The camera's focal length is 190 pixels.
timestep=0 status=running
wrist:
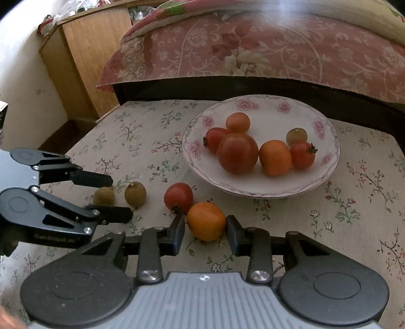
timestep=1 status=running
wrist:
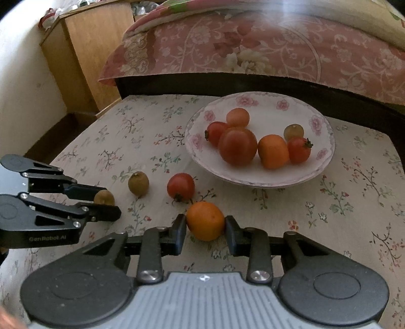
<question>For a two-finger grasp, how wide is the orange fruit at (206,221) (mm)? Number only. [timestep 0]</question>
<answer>27</answer>
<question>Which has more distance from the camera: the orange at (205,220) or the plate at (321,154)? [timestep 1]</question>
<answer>plate</answer>
